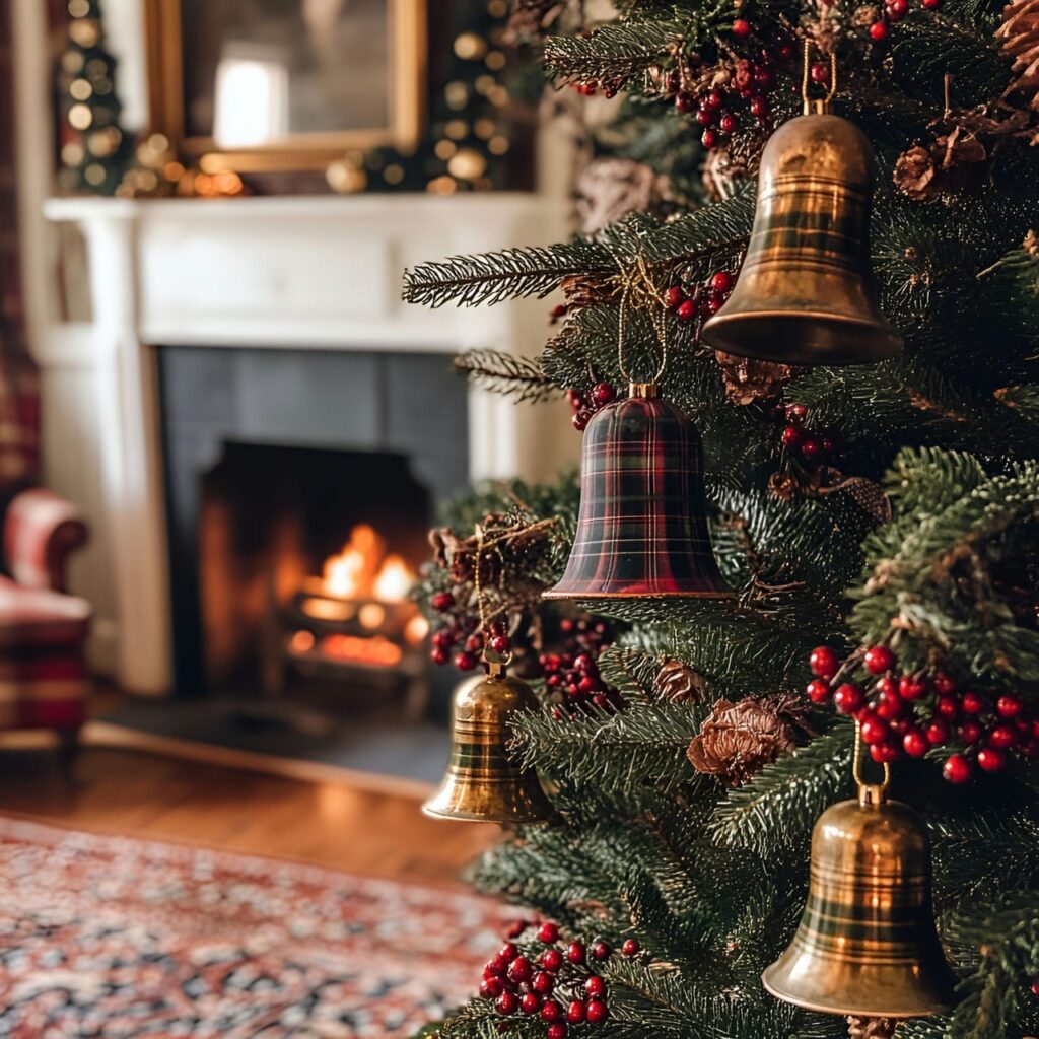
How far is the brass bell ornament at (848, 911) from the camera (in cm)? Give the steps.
Edge pixels: (856, 799), (856, 1016)
Real size ~ 11.8 cm
Size in the image = 1016 - 799 = 217 px
Focal length ~ 1260 px
Distance from the camera = focal length * real size / size in the image = 1260 * 11.8 / 217 = 68.5 cm
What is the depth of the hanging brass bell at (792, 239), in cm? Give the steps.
Edge pixels: (807, 113), (805, 365)
Real size ~ 14.0 cm
Size in the image = sqrt((807 - 805)**2 + (365 - 113)**2) = 252 px
Distance from the camera = focal length * real size / size in the image = 1260 * 14.0 / 252 = 70.0 cm
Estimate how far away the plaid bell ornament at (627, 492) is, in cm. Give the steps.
Edge pixels: (635, 385), (635, 598)
Real size ~ 13.6 cm
Size in the image = 598 - 385 = 213 px
Distance from the camera = focal length * real size / size in the image = 1260 * 13.6 / 213 = 80.5 cm
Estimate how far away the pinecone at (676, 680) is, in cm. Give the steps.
Edge pixels: (654, 683), (704, 683)
Real size ~ 3.7 cm
Size in the image = 704 - 654 = 50 px
Distance from the camera = focal length * real size / size in the image = 1260 * 3.7 / 50 = 93.2 cm
